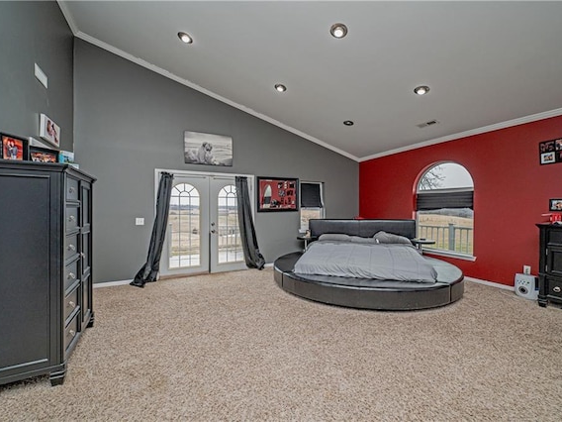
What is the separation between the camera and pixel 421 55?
3177mm

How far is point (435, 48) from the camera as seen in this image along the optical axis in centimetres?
301

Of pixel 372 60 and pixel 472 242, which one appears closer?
pixel 372 60

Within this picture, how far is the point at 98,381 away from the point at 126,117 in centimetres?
419

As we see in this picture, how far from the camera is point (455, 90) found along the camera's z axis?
368cm

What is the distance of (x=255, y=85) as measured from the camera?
470 cm

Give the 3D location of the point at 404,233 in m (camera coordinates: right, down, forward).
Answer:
(2.43, 0.44, 5.32)

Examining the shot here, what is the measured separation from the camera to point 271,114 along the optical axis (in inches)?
226

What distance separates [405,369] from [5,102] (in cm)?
403

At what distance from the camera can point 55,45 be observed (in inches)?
143

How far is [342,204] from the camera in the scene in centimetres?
698

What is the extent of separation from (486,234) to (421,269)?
2.01 metres

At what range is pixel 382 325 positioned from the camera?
295 cm

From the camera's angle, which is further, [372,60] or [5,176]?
[372,60]

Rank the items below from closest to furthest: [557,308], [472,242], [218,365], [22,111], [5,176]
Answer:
1. [5,176]
2. [218,365]
3. [22,111]
4. [557,308]
5. [472,242]

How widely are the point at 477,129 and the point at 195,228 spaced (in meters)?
5.34

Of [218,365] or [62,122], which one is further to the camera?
[62,122]

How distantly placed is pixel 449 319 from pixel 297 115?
14.0ft

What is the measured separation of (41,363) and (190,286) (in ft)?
8.65

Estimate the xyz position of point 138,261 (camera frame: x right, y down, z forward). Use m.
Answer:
(-2.51, 0.88, 4.87)

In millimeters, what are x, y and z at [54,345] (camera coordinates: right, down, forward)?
(-1568, 932, 1942)

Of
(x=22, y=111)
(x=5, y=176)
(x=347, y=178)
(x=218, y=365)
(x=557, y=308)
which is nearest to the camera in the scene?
(x=5, y=176)

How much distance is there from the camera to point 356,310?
3.37 m
